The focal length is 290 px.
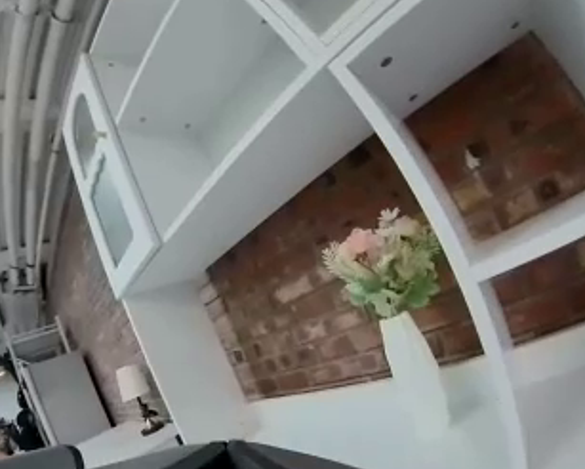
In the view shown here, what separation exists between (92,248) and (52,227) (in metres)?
1.23

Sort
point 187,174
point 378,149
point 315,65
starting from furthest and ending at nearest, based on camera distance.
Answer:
point 187,174, point 378,149, point 315,65

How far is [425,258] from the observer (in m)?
0.43

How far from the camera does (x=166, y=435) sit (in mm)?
1044

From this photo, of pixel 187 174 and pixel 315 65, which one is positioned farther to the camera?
pixel 187 174

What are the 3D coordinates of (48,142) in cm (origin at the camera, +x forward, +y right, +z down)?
(145.4, -149.7, -68.6)

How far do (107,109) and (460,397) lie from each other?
3.202 feet

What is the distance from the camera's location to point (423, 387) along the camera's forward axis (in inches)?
16.52

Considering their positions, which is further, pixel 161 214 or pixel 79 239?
pixel 79 239

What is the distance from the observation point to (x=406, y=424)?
0.49m

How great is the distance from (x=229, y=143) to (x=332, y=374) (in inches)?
25.57

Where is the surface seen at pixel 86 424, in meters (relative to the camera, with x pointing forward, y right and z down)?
(1.713, -1.751, 1.602)

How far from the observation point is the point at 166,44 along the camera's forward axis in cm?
50.1

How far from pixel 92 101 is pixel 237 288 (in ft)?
2.19

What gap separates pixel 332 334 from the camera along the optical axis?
69.2 centimetres

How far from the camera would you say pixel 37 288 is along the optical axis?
263.9cm

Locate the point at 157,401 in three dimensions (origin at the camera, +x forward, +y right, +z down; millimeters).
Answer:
(1317, -746, 932)

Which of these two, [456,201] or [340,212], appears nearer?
[456,201]

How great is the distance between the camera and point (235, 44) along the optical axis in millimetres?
592

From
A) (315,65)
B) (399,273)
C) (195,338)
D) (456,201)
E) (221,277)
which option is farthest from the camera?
(221,277)

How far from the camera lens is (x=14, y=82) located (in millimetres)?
980

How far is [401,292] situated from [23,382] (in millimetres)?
3226

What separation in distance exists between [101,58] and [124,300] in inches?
28.23
